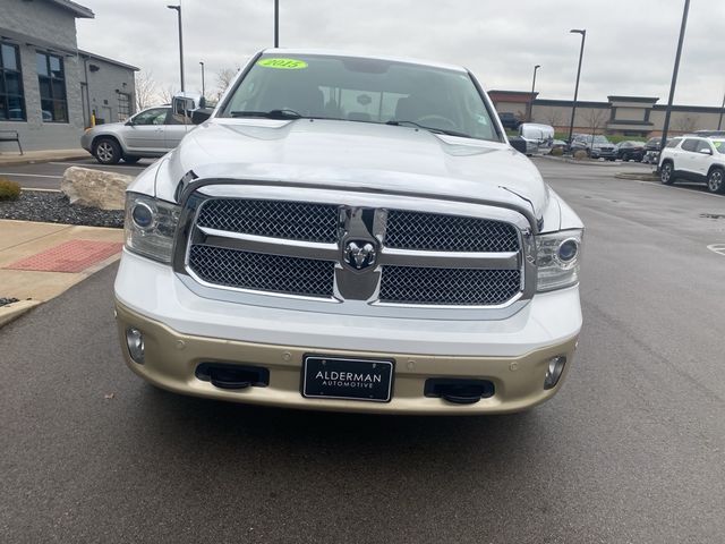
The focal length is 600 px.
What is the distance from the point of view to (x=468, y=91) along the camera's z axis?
4.29m

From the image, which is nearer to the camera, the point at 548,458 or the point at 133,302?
the point at 133,302

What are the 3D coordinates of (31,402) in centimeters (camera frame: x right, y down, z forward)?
(-170, 67, 308)

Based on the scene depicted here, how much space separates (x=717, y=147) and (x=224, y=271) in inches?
834

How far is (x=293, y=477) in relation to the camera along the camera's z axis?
8.41 feet

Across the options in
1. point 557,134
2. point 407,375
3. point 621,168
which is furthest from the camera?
point 557,134

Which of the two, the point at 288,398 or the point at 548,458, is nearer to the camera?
the point at 288,398

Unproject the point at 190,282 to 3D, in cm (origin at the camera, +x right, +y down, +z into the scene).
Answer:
(-67, 4, 236)

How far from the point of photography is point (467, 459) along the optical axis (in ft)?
9.15

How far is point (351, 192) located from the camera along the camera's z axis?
2.29 metres

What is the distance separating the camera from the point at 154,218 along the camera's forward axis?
246 cm

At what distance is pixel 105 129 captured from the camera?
16328mm

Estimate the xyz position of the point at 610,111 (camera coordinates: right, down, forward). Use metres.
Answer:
(30.44, -19.71, 73.75)

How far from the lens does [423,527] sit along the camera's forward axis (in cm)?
231

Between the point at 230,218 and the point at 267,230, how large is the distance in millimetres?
153

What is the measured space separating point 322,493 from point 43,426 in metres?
1.41

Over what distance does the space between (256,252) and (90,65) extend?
107 feet

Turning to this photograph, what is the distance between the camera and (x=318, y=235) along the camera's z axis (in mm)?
2330

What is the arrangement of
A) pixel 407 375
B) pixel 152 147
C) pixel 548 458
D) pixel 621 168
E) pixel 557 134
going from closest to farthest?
pixel 407 375, pixel 548 458, pixel 152 147, pixel 621 168, pixel 557 134

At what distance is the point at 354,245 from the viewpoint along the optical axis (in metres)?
2.30

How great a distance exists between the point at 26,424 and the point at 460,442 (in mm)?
2089

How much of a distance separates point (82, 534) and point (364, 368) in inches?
46.4
